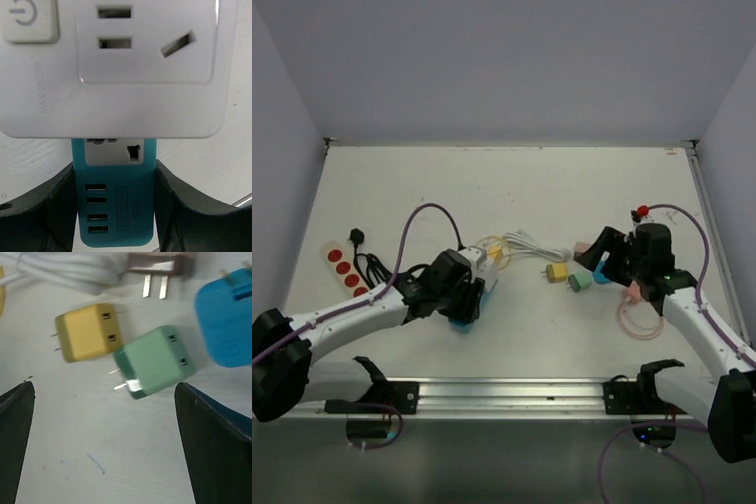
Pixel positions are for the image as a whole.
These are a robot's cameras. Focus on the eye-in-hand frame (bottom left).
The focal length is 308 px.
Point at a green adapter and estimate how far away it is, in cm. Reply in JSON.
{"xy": [154, 362], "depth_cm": 21.0}
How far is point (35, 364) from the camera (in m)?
0.314
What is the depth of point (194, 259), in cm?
20.8
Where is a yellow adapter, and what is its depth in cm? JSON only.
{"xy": [87, 332], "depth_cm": 23.8}
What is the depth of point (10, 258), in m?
0.255
